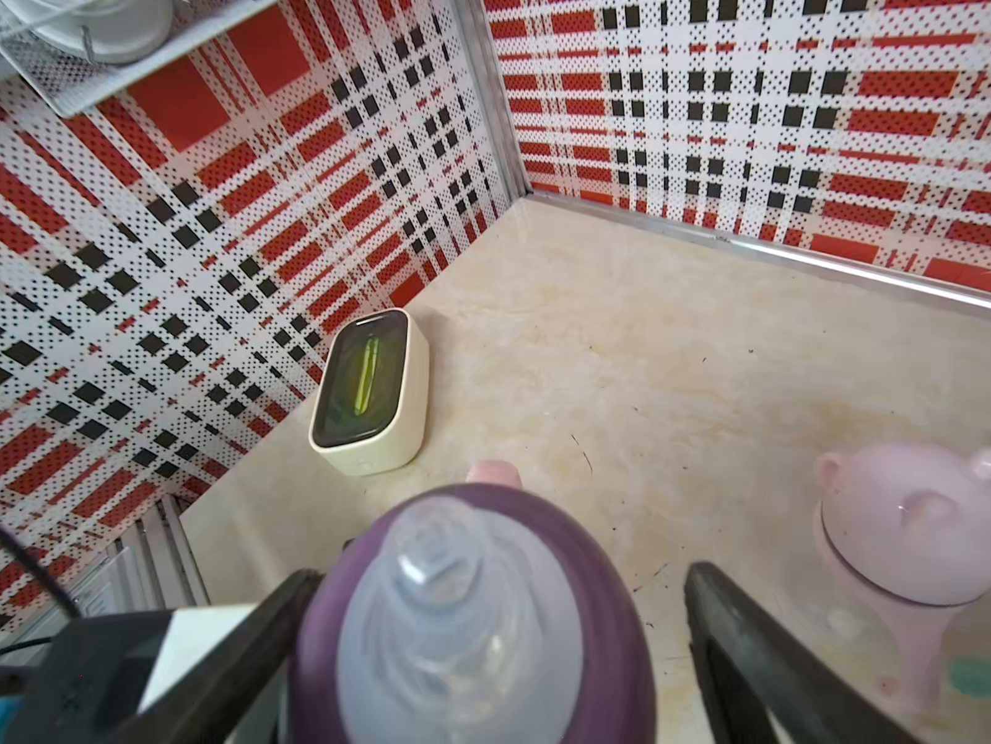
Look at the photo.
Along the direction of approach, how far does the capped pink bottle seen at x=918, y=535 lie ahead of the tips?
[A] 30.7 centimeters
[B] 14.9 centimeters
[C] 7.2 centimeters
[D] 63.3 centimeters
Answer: C
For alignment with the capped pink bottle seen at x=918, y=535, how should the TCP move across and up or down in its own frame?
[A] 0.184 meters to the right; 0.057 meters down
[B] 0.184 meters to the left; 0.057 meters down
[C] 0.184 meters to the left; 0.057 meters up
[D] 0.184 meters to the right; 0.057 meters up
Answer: A
